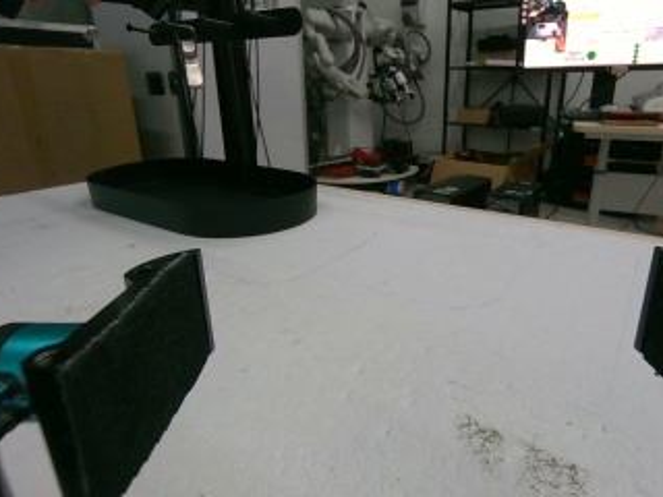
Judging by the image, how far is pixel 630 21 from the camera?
52.33 inches

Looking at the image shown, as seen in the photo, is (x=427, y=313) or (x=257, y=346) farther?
(x=427, y=313)

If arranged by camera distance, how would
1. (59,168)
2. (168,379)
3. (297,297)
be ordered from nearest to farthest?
(168,379), (297,297), (59,168)

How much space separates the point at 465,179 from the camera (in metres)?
1.896

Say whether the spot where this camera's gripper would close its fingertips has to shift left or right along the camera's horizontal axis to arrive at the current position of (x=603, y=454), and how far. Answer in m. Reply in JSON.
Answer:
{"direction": "right", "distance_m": 0.082}

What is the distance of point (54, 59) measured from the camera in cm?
177.6

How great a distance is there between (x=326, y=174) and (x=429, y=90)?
3.521 feet

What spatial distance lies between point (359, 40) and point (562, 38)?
169.7 centimetres

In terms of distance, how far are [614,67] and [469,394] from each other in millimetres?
1624

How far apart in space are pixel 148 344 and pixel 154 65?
244.5cm

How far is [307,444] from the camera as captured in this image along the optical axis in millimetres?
176

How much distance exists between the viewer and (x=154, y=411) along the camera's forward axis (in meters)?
0.072

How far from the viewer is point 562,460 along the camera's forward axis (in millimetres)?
158

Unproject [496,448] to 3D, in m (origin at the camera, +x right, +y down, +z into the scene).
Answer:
(0.063, 0.077, 0.167)

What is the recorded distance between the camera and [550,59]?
148.6 cm

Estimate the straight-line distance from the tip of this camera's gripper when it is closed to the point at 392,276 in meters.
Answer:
0.206

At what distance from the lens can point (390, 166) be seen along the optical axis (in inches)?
123.57

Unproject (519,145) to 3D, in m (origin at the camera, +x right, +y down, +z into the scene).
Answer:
(1.298, -0.711, 3.002)

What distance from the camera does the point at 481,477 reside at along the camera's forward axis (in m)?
0.155

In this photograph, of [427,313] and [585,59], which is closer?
[427,313]

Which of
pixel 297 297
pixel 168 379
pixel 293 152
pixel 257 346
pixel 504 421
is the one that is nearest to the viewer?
pixel 168 379

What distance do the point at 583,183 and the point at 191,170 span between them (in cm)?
252.2

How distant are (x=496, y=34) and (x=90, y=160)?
256.0cm

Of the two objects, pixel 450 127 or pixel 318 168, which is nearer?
pixel 318 168

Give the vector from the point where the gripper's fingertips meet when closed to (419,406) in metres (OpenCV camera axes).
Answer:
(0.018, 0.062, 0.080)

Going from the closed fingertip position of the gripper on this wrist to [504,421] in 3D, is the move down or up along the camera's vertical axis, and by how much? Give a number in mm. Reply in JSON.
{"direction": "down", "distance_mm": 65}

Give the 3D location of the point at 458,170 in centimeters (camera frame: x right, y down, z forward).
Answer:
(74.6, -45.4, 257.2)
